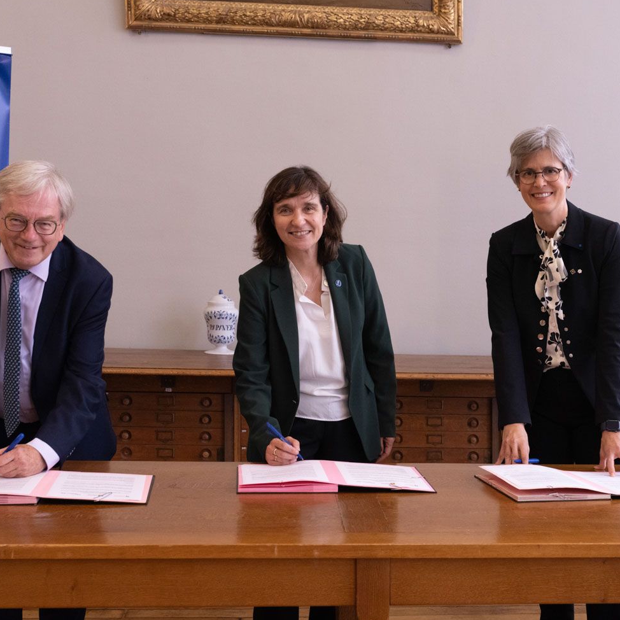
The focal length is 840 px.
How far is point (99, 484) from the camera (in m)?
1.805
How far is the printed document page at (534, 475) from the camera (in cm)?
193.2
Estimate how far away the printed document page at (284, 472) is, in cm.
193.8
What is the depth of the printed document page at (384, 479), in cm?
193.9
